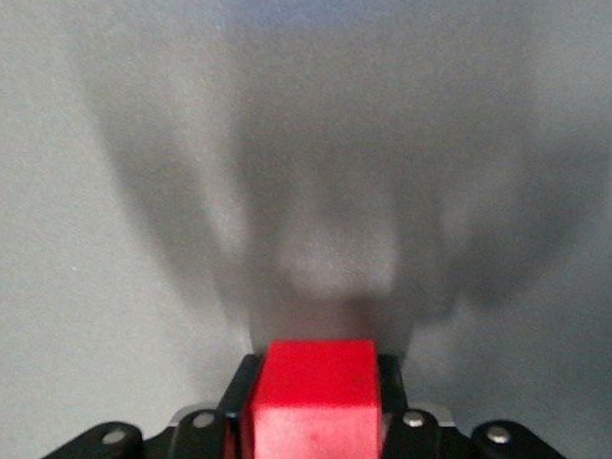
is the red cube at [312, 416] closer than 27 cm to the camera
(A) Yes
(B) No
(A) Yes

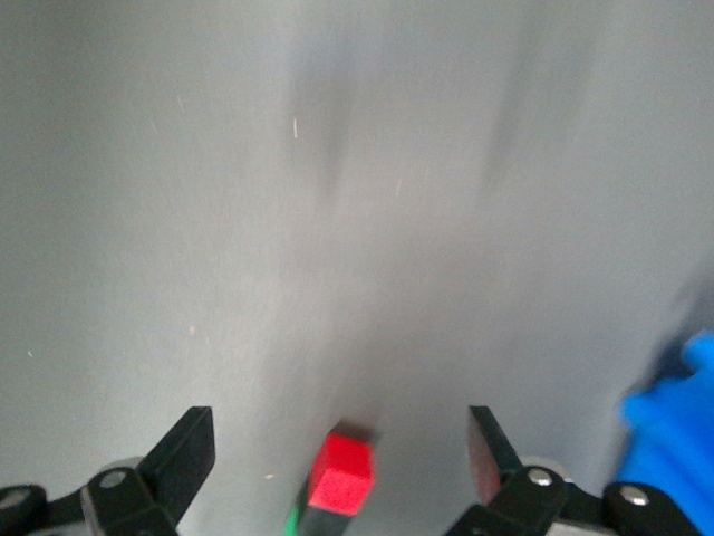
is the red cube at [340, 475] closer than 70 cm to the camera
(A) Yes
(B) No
(A) Yes

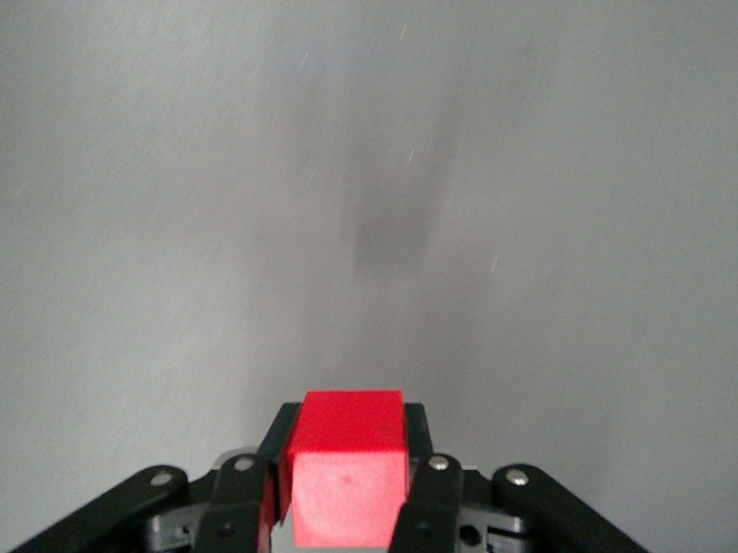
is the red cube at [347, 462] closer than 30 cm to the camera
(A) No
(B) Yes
(B) Yes

